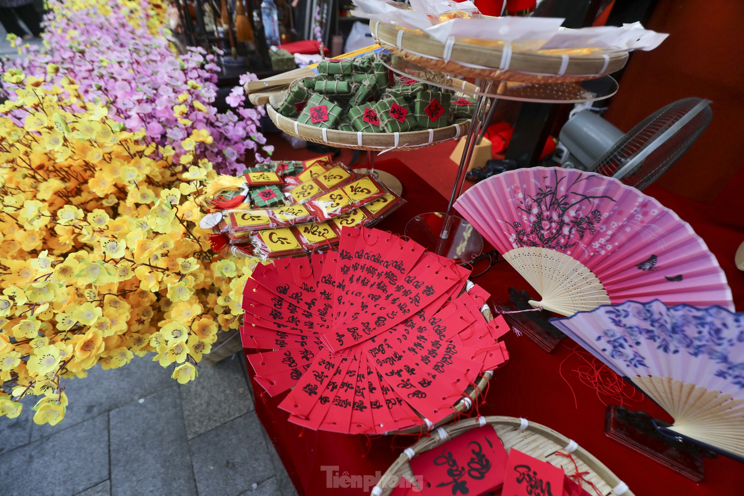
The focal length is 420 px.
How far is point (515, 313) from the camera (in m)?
0.64
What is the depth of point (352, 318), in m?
0.56
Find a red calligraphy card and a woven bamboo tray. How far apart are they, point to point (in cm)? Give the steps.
Red calligraphy card: at (342, 401), depth ≈ 46.6 cm
Woven bamboo tray: at (512, 439), depth ≈ 47.2 cm
Offset in the image plane ≈ 19.8 cm
Depth offset = 47.2 − 46.6 = 0.6 cm
Total distance = √(offset in the image plane² + depth offset²) = √(19.8² + 0.6²) = 19.8 cm
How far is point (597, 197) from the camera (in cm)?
48.3
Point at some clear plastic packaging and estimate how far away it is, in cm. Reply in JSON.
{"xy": [276, 243], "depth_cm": 65.6}
